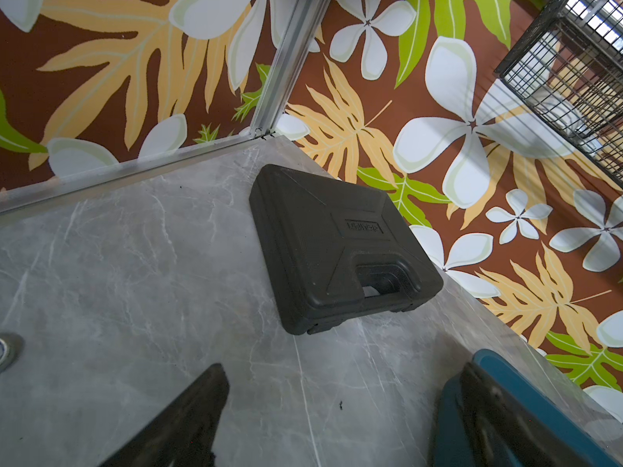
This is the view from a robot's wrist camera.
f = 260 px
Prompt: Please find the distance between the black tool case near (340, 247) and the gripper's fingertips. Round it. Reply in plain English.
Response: I'd put it at 0.19 m.

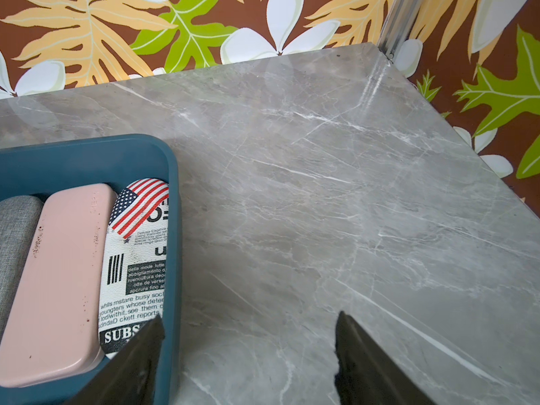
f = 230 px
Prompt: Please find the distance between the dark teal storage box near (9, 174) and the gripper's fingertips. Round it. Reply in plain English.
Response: I'd put it at 0.29 m.

